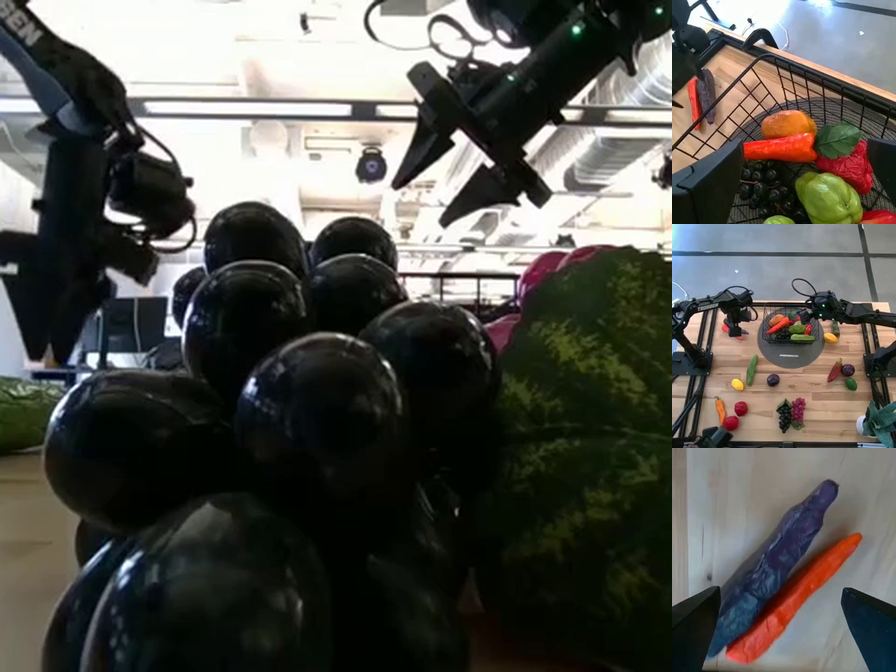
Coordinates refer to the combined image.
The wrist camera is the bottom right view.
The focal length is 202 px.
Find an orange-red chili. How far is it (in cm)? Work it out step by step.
Position in the image: (800, 597)
Edges: (735, 661), (852, 534)
Size in the image = √((852 - 735)² + (661 - 534)²) = 173 px
True size ≈ 13.6 cm
Depth = focal length · true size / size in the image = 202 · 13.6 / 173 = 15.9 cm
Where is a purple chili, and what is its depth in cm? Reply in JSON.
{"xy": [775, 563], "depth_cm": 13.4}
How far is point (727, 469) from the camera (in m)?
0.13
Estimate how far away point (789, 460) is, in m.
0.13
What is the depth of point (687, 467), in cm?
13.2
